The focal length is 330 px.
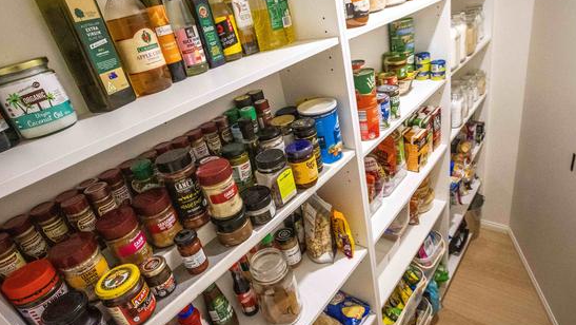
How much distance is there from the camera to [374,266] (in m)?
1.13

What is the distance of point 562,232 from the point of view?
5.22 ft

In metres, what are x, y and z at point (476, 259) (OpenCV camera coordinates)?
(1.34, 0.68, 2.29)

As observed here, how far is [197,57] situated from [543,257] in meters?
2.17

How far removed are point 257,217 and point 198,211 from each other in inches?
4.9

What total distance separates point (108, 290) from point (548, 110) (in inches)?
80.3

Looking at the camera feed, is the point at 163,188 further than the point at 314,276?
No

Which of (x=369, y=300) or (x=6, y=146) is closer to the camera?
(x=6, y=146)

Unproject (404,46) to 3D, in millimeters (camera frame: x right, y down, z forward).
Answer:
(510, -502, 1411)

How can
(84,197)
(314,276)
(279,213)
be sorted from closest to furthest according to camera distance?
1. (84,197)
2. (279,213)
3. (314,276)

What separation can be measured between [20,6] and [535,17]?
219 cm

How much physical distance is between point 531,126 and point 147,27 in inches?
82.7

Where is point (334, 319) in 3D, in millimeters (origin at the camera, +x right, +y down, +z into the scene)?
(167, 555, 1171)

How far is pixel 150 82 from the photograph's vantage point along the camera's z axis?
25.2 inches

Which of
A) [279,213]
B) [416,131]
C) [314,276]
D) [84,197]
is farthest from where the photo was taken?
[416,131]

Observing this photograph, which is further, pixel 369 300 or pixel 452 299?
pixel 452 299

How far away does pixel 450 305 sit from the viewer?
2007 millimetres

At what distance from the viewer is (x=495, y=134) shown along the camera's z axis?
2206mm

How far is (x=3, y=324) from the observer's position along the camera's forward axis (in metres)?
0.44

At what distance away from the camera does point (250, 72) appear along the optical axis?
637 mm

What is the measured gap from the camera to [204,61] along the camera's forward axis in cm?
73

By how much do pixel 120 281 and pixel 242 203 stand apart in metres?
0.25

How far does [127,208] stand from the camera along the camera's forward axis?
0.62 meters
